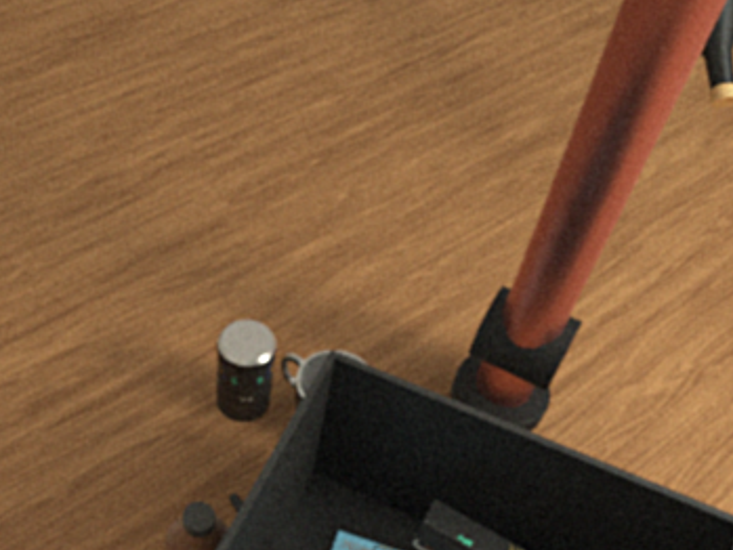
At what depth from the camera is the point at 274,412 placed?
1.09 meters

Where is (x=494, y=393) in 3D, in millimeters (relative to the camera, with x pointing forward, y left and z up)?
(1090, -151, -142)

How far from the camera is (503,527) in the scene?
0.96 m

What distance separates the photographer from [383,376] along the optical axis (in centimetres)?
87.1

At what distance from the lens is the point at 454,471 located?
927 millimetres

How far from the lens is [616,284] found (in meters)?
1.32

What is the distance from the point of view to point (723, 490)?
1.11 metres

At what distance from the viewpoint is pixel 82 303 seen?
1.16 metres

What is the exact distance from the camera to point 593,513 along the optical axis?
0.89m

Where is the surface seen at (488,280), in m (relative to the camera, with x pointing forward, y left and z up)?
(1.293, -0.168, -0.009)

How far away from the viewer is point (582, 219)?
2.804 ft

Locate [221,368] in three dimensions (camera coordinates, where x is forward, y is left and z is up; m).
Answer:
(1.008, 0.164, -0.106)

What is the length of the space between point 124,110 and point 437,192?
1.691 ft
